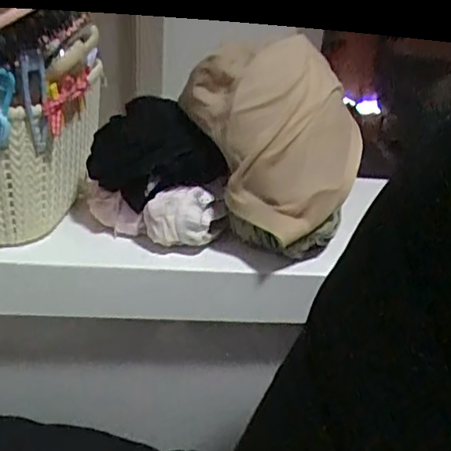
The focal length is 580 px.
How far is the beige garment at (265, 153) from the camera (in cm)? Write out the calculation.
Edges: (228, 45), (317, 236)
Actual size: about 14.5 cm
Size in the image = sqrt((317 - 228)^2 + (236 - 45)^2) = 211 px
Depth = focal length * actual size / size in the image = 580 * 14.5 / 211 = 39.9 cm
